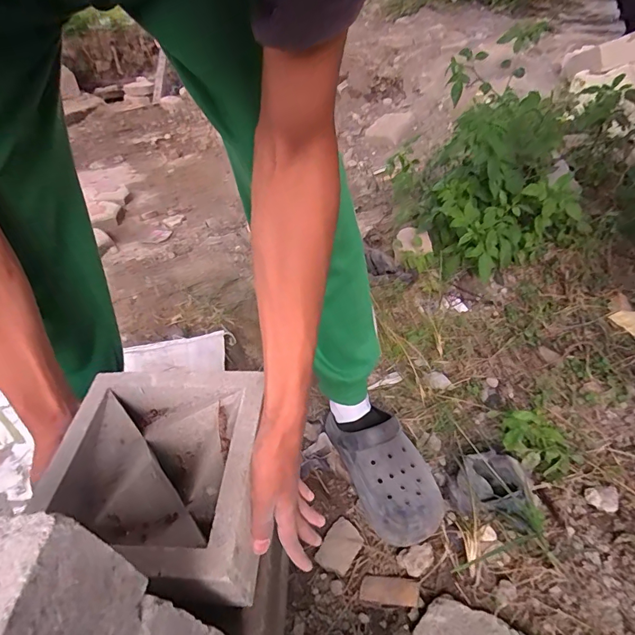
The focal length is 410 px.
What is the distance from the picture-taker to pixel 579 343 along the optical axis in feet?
2.458

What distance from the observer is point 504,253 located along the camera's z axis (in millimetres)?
842

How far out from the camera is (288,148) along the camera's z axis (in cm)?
31.5

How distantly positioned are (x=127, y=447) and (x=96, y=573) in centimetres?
27.0

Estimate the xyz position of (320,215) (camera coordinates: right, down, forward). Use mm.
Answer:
(3, -83, 332)

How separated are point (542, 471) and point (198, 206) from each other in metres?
1.616

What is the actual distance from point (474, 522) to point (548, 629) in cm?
13.3

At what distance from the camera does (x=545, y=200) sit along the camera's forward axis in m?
0.838

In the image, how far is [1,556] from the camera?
158mm

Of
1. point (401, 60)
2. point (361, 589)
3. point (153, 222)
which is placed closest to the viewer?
point (361, 589)

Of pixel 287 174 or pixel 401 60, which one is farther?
pixel 401 60

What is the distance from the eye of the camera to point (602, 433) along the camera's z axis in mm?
632

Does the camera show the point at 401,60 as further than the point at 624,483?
Yes

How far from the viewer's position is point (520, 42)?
43.15 inches

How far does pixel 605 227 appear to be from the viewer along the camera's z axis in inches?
35.04

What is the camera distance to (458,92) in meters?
1.041

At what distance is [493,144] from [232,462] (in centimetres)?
79.7

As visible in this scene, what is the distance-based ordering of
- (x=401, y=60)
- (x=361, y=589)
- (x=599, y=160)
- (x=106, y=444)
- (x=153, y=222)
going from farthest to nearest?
1. (x=401, y=60)
2. (x=153, y=222)
3. (x=599, y=160)
4. (x=361, y=589)
5. (x=106, y=444)

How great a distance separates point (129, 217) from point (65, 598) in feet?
5.541

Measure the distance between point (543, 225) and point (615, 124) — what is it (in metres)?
0.373

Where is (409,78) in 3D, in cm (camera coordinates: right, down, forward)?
(48.4, -125.4, 212.5)

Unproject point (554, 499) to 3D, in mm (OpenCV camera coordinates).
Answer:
(342, 262, 584)

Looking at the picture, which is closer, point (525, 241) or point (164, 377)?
point (164, 377)
